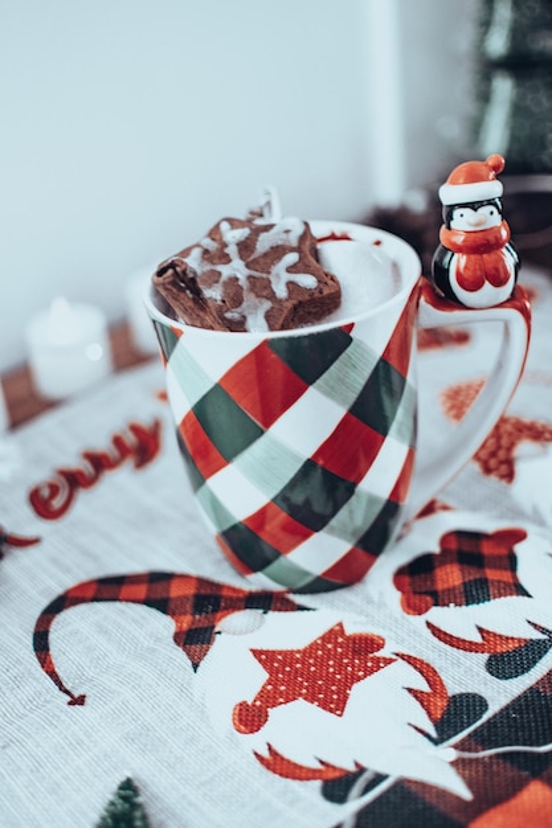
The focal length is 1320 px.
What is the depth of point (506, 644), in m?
0.44
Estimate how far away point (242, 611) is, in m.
0.46
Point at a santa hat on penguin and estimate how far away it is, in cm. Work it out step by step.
Location: (473, 181)
Endpoints: (440, 197), (505, 164)
Size in pixels = sqrt((505 - 440)^2 + (197 - 164)^2) = 73 px
True size: about 2.4 cm
Depth = focal length * true size / size in pixels = 1320 * 2.4 / 73 = 43.4 cm
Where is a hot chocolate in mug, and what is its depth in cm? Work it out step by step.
Location: (326, 417)
Endpoints: (217, 541), (516, 287)
Size in pixels = sqrt((516 - 217)^2 + (541 - 287)^2) = 392 px
True size: about 13.1 cm
Depth = focal length * true size / size in pixels = 1320 * 13.1 / 392 = 44.1 cm
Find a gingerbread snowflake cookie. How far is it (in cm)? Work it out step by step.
Location: (249, 278)
Endpoints: (152, 281), (334, 275)
Size in pixels = sqrt((334 - 152)^2 + (281 - 275)^2) = 182 px
True size: about 6.0 cm
Depth = focal length * true size / size in pixels = 1320 * 6.0 / 182 = 43.5 cm
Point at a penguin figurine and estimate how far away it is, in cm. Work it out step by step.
Location: (474, 238)
Endpoints: (474, 162), (475, 307)
Size in pixels = sqrt((475 - 474)^2 + (307 - 162)^2) = 145 px
True size: about 4.8 cm
Depth = focal length * true size / size in pixels = 1320 * 4.8 / 145 = 43.7 cm
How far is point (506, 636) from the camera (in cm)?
44.2
